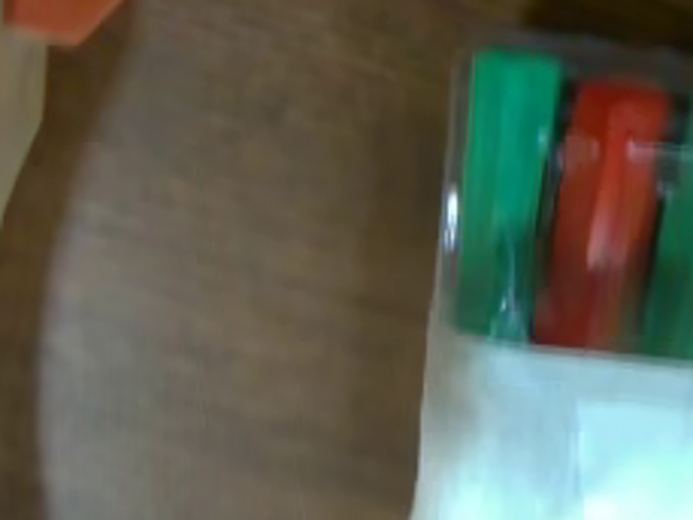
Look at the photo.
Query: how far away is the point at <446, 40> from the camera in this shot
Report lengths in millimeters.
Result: 128 millimeters
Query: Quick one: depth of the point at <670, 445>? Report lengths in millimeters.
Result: 110 millimeters
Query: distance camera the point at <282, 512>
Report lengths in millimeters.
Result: 158 millimeters
